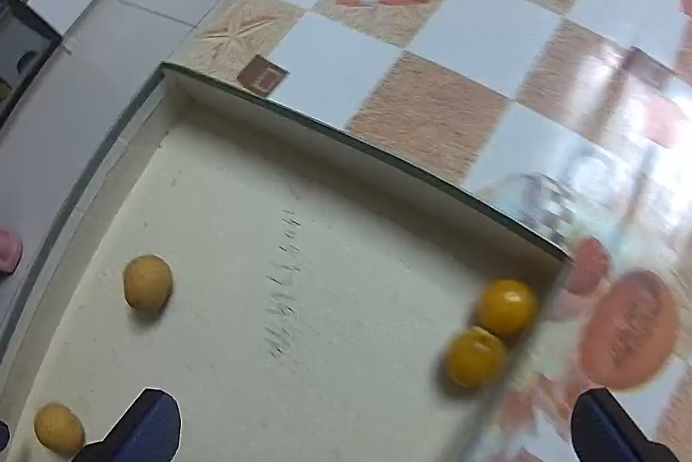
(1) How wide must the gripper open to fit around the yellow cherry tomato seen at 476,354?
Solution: 1.9 cm
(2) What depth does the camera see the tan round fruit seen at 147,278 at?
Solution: 18.5 cm
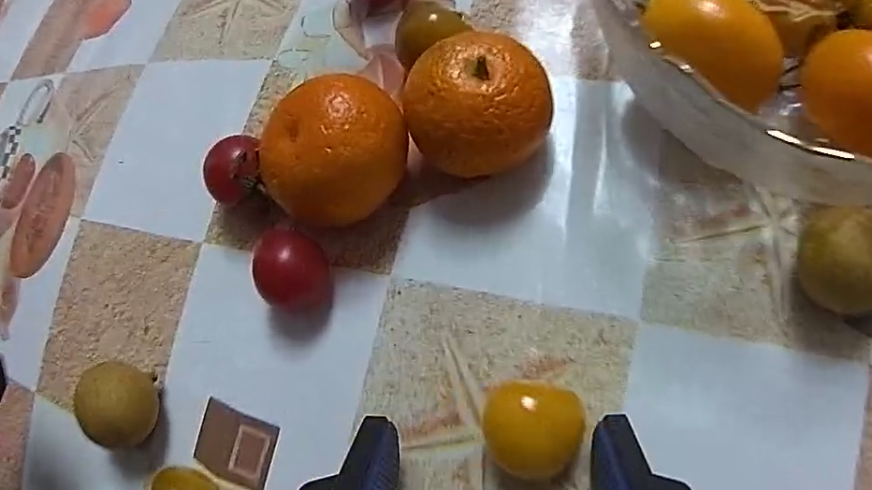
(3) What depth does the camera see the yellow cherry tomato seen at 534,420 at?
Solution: 11.4 cm
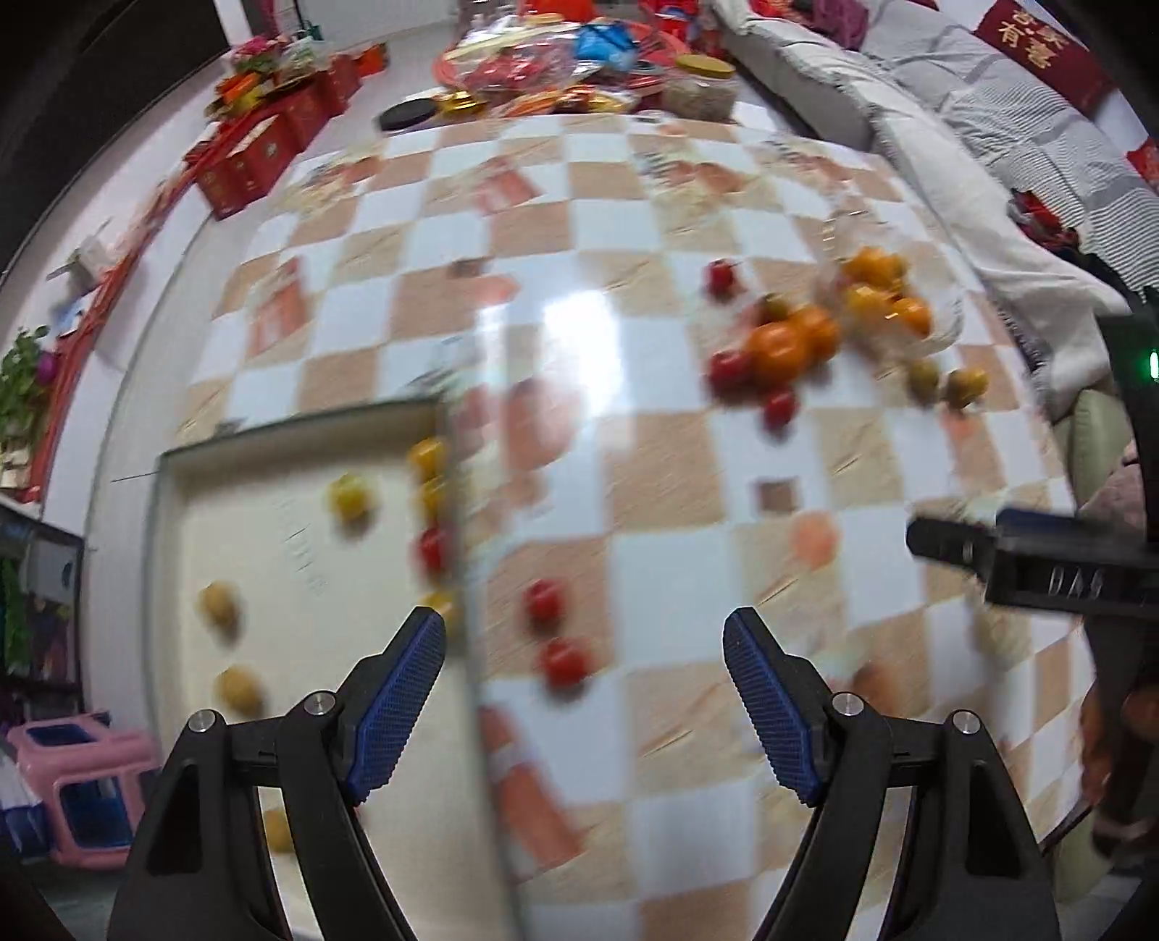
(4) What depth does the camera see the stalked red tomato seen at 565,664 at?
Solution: 18.2 cm
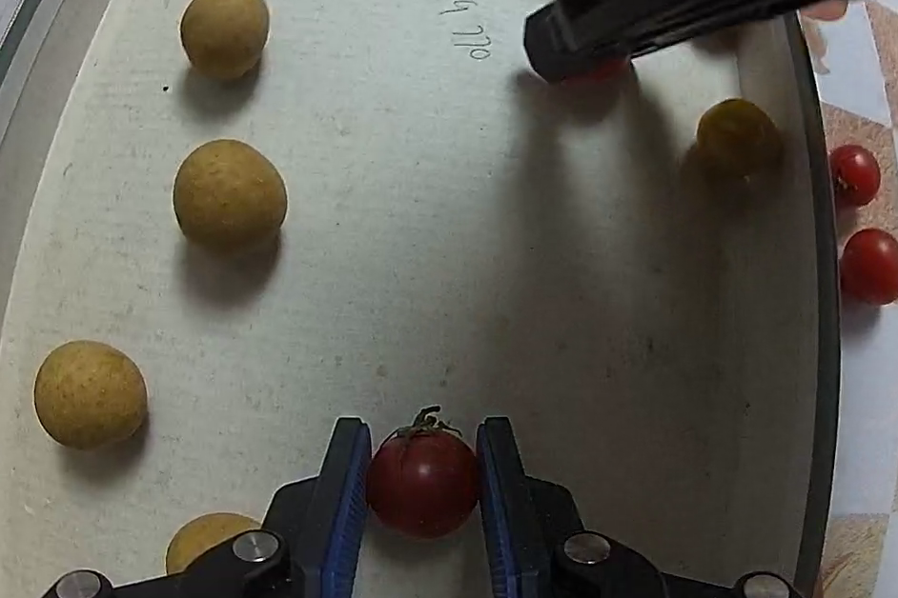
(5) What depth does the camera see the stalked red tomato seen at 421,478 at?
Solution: 10.7 cm
